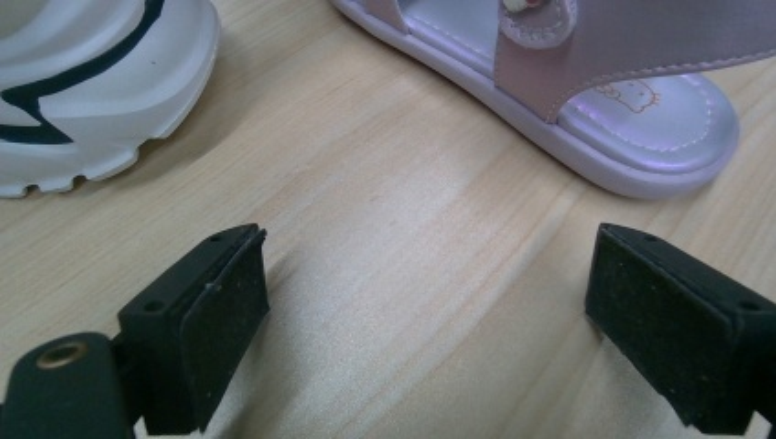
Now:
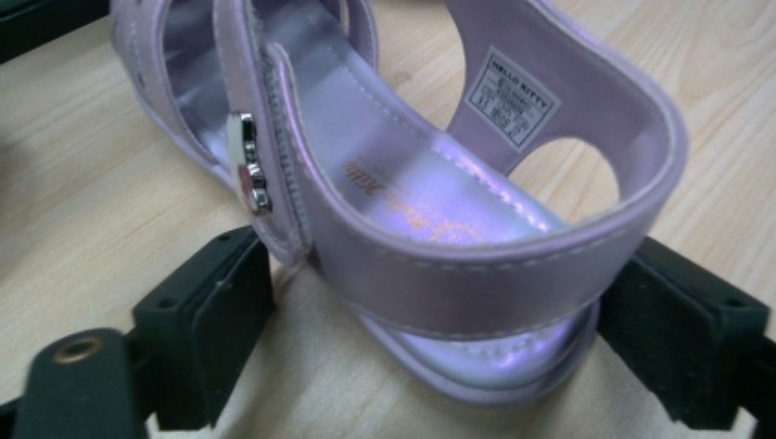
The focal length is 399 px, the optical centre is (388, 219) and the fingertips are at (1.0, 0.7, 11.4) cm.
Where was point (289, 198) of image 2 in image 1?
out of view
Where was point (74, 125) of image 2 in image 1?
[263, 17]
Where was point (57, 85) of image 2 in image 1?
out of view
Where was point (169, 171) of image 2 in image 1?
[351, 50]
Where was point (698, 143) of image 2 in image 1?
out of view
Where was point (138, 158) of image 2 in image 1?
[322, 41]
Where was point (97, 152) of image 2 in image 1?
[288, 36]
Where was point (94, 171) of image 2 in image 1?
[289, 49]
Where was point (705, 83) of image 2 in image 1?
out of view
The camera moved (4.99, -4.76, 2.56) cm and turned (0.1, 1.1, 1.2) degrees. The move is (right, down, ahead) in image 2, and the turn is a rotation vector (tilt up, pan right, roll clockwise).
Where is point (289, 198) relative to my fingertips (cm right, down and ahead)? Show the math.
Same point in image 1: out of view, so can't triangulate
Depth by eye ~ 5.6 cm
Right of the camera = (x - centre x) * depth / focal length = (289 - 388) * 5.6 / 399 = -1.4 cm
Down from the camera = (y - centre y) * depth / focal length = (198 - 219) * 5.6 / 399 = -0.3 cm
Offset = (right, down, depth) - fingertips = (-1.4, -0.3, 5.6) - (1.0, 0.7, 11.4) = (-2.4, -1.0, -5.8) cm
Between the fingers? no
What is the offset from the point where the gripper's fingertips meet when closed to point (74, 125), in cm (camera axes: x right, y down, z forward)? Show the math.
Same point in image 1: (263, 17)
Lens distortion: small
Without the rotation = (263, 17) rotated by (-0.1, -1.1, -1.2) degrees = (250, 19)
Shift in x = 250 - 74 = 176 px
Pixels from centre = 250 - 388 = -138 px
Depth = (focal length * move right - pixels from centre * move ahead) / shift = (399 * 4.99 - (-138) * 2.56) / 176 = (1991.01 - (-353.28)) / 176 = 2344.29 / 176 = 13.3 cm
Right of the camera = (x - centre x) * depth / focal length = (74 - 388) * 13.3 / 399 = -10.5 cm
Down from the camera = (y - centre y) * depth / focal length = (125 - 219) * 13.3 / 399 = -3.1 cm
Offset = (right, down, depth) - fingertips = (-10.5, -3.1, 13.3) - (1.0, 0.7, 11.4) = (-11.5, -3.8, 1.9) cm
Between the fingers? no
